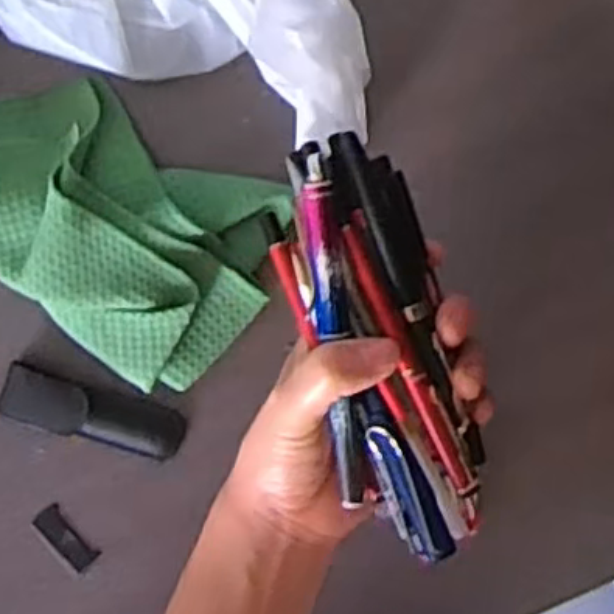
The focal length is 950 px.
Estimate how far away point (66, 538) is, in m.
0.52
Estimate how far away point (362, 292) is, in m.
0.39
